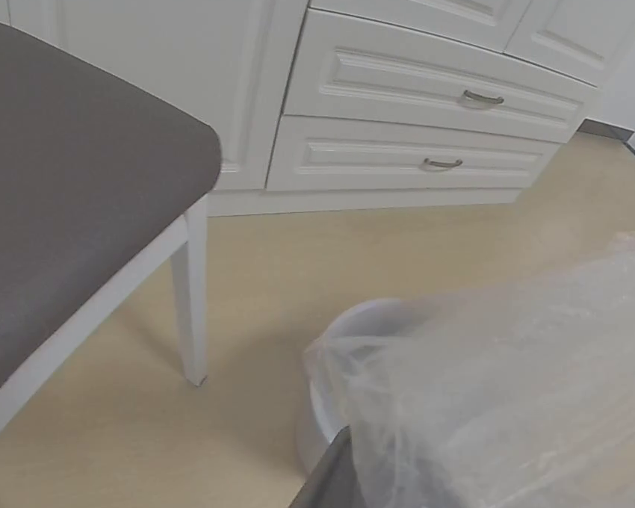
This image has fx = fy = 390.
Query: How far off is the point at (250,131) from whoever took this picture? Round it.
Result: Approx. 25 in.
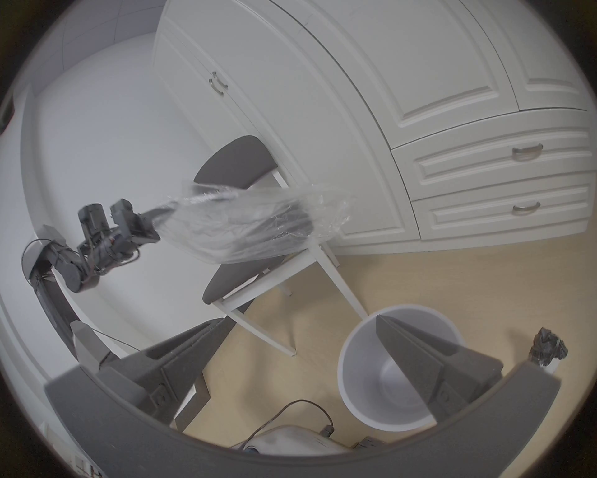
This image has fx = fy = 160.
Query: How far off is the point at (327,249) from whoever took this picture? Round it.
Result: Approx. 33 in.
